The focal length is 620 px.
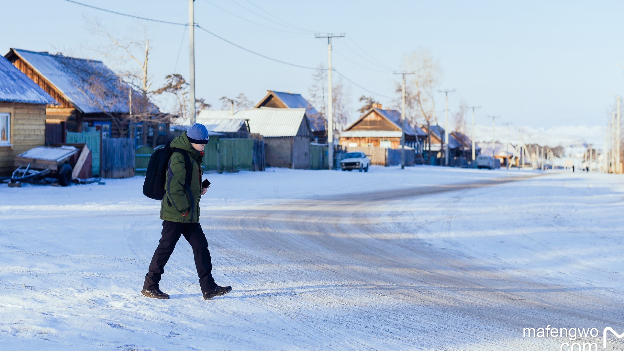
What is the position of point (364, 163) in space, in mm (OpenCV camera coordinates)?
(3714, -834, 43636)

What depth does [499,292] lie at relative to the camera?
23.7ft

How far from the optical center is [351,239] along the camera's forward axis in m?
11.4

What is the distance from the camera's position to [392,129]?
76.4m

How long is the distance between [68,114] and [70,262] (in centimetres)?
2893

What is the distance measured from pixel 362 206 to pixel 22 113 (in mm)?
13513

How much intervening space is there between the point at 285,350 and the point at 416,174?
3606cm

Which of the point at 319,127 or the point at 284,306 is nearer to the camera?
the point at 284,306

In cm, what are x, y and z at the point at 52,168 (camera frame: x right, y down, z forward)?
(-874, -22, 2082)

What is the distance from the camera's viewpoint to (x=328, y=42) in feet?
142

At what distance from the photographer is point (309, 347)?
487 cm

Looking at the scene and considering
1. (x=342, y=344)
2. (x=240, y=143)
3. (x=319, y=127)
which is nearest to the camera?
(x=342, y=344)

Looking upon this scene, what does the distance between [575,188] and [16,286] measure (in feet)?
78.7

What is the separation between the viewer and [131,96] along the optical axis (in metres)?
32.4

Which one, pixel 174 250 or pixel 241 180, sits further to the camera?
pixel 241 180

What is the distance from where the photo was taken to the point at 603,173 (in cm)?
6183

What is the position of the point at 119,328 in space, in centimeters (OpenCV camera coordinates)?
(-159, 126, 508)

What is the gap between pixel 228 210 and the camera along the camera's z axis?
15954mm

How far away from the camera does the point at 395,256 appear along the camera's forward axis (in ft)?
31.7

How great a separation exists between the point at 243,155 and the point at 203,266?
2895 centimetres

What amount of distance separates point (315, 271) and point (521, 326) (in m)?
3.10

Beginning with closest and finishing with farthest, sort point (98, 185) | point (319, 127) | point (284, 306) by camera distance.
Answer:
point (284, 306) → point (98, 185) → point (319, 127)

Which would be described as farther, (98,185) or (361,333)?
(98,185)
